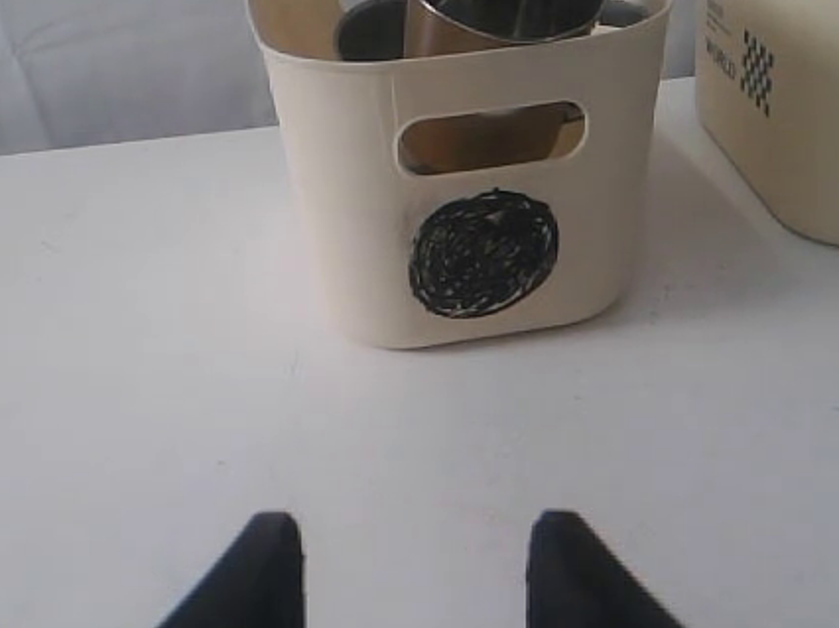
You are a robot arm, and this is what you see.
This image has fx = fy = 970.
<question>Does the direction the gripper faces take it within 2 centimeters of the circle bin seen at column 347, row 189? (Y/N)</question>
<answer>N</answer>
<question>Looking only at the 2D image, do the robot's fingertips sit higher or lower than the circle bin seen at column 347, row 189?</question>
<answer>lower</answer>
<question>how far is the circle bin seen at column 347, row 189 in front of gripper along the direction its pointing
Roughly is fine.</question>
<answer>~34 centimeters</answer>
